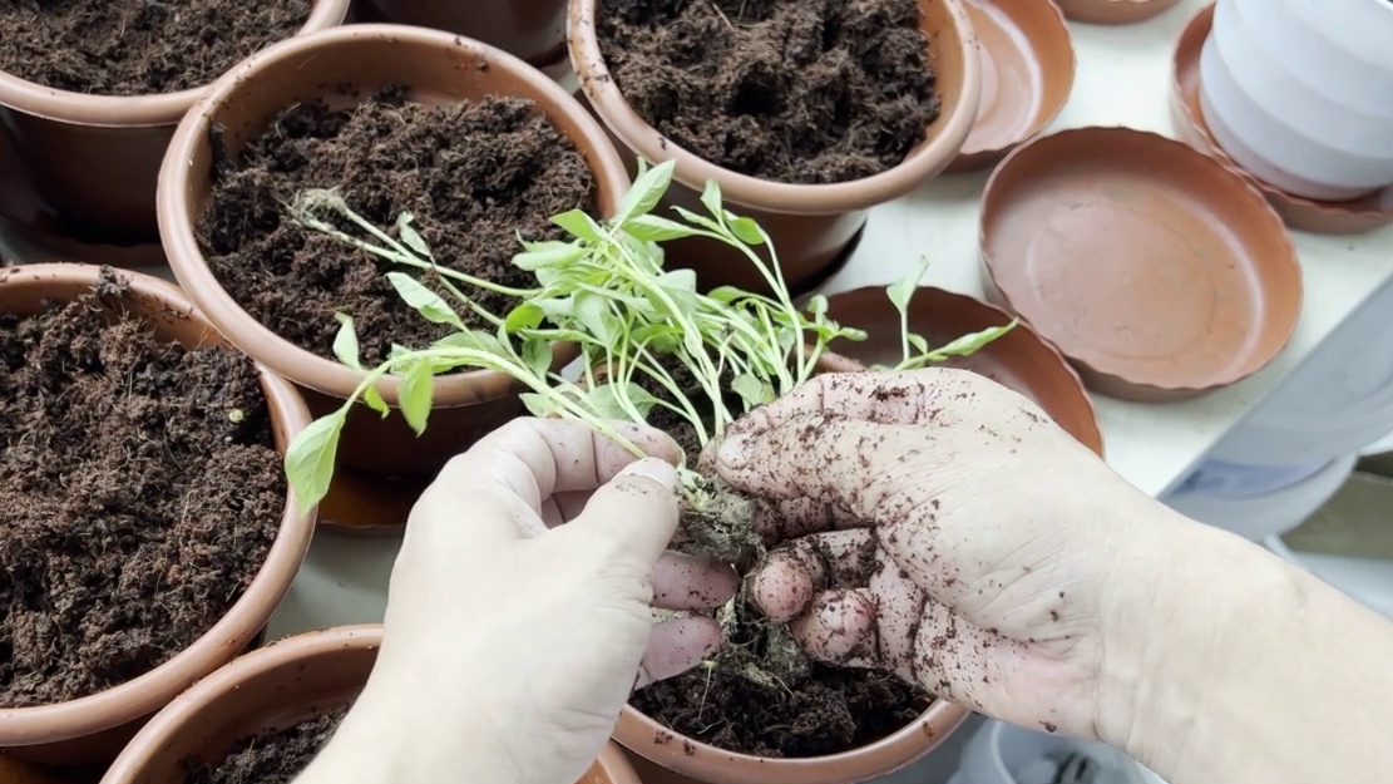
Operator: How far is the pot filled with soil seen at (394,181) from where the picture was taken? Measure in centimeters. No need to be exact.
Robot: 47
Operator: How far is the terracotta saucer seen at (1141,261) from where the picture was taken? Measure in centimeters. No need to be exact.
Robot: 57
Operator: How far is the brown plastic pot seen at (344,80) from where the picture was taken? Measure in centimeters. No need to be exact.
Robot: 50
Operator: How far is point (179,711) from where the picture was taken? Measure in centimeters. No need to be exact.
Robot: 38
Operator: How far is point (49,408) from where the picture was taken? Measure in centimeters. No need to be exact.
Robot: 44
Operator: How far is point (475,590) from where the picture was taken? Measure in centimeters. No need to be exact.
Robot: 32
